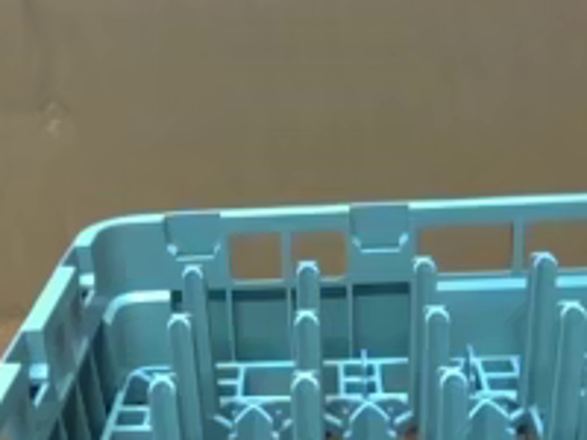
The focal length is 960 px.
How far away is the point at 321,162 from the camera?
60.8cm

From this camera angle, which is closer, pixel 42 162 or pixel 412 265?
pixel 412 265

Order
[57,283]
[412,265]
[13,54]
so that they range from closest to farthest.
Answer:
[57,283]
[412,265]
[13,54]

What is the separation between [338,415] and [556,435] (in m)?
0.10

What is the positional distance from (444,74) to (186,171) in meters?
0.17

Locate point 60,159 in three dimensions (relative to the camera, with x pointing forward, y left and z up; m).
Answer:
(0.601, 0.148, 0.038)

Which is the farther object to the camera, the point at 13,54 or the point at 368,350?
the point at 13,54

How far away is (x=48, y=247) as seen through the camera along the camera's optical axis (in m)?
0.62

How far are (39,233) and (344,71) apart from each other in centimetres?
22.0

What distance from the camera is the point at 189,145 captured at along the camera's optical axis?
1.971ft

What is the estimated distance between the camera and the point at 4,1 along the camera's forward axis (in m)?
0.57

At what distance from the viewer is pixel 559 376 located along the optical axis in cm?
44.1

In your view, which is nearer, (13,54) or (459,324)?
(459,324)

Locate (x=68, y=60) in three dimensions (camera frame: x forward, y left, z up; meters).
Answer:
(0.581, 0.136, 0.096)

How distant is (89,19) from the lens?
1.882 ft

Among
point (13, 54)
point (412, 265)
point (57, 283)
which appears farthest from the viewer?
point (13, 54)

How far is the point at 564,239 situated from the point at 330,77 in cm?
17.5

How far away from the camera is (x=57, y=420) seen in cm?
38.2

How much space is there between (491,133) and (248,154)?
150 millimetres

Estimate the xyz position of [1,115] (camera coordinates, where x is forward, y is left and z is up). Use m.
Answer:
(0.591, 0.182, 0.065)

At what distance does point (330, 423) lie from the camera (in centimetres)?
47.2

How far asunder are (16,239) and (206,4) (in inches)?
7.66

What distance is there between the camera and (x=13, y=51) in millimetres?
577
